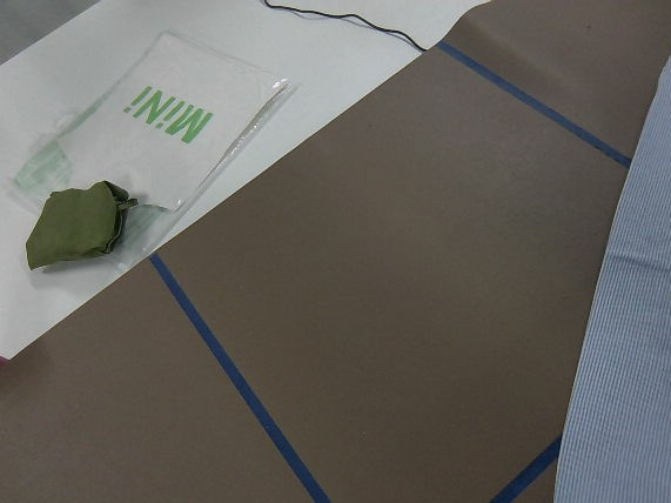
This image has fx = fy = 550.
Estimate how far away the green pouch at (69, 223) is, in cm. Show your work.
Physical size ≈ 12.6 cm
Edge pixels: (32, 231), (126, 213)
Size in pixels = √((126 - 32)² + (231 - 213)²) = 96 px
Depth = focal length × physical size / size in pixels = 550 × 12.6 / 96 = 72.2 cm
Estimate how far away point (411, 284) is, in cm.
49.5
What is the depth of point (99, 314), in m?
0.548
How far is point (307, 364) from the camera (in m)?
0.479
